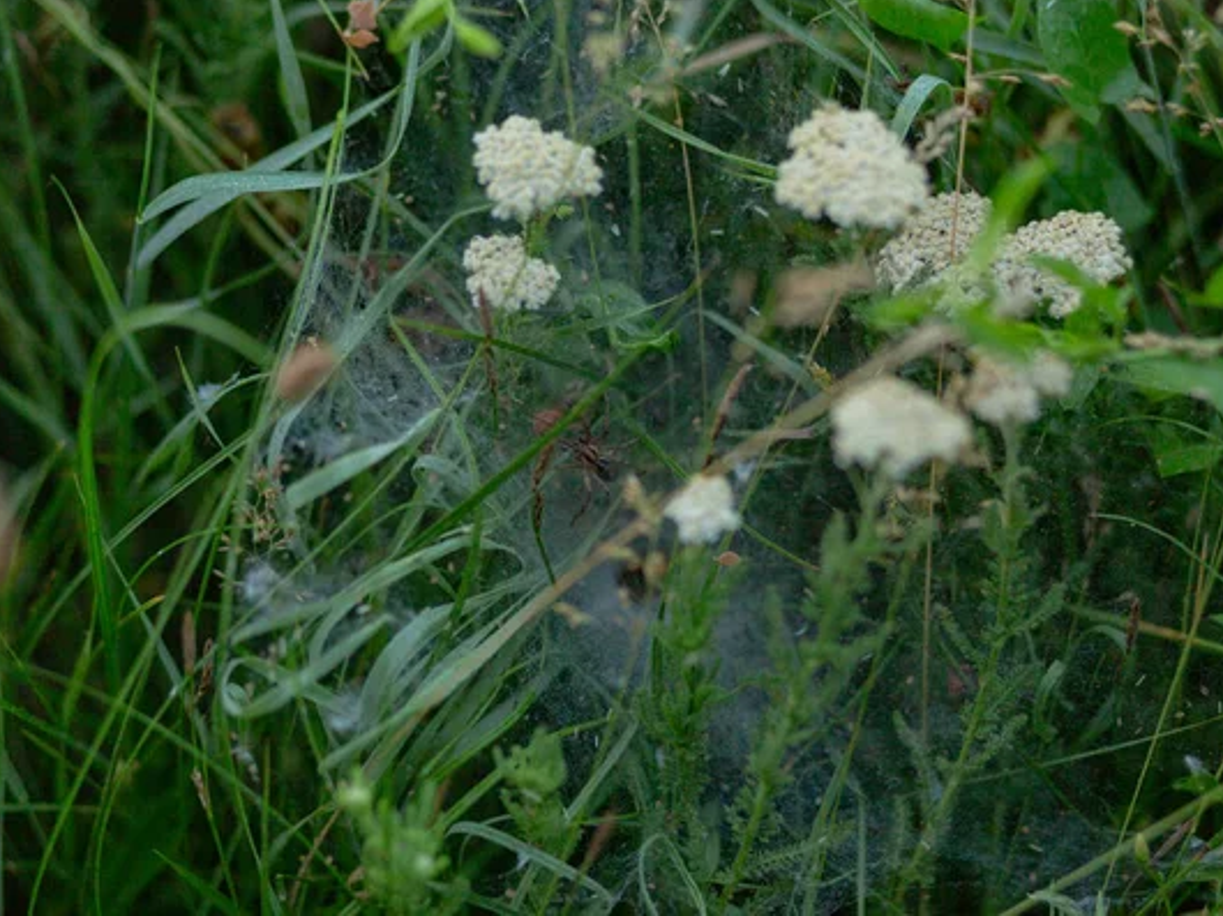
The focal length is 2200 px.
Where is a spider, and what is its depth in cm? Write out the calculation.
Location: (578, 453)
Opposite edges: (564, 407), (580, 517)
Size in pixels = √((580 - 564)² + (517 - 407)²) = 111 px
Physical size ≈ 4.3 cm
Distance = focal length × physical size / size in pixels = 2200 × 4.3 / 111 = 85.2 cm
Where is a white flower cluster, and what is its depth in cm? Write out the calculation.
Location: (850, 171)
Opposite edges: (792, 153), (926, 194)
Size in pixels = √((926 - 792)² + (194 - 153)²) = 140 px
Physical size ≈ 4.0 cm
Distance = focal length × physical size / size in pixels = 2200 × 4.0 / 140 = 62.9 cm
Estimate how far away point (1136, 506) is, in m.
0.86
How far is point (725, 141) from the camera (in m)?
0.90
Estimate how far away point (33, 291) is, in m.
1.03
